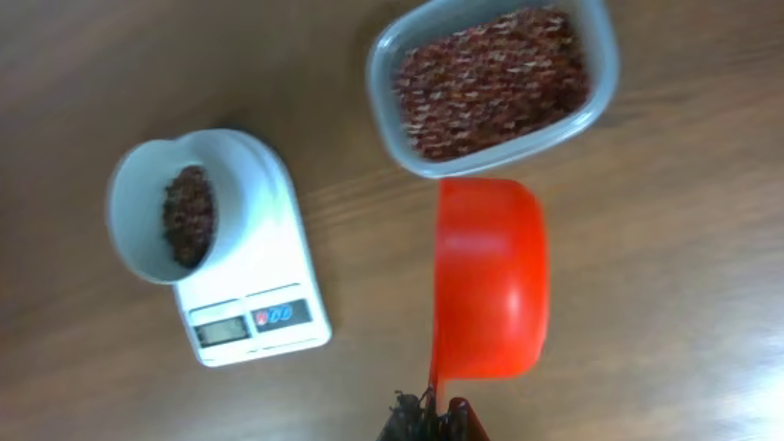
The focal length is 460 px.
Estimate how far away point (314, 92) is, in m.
0.429
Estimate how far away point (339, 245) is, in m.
0.430
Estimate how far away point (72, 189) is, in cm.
53.2
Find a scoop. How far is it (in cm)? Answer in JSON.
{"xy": [490, 323], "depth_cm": 11.7}
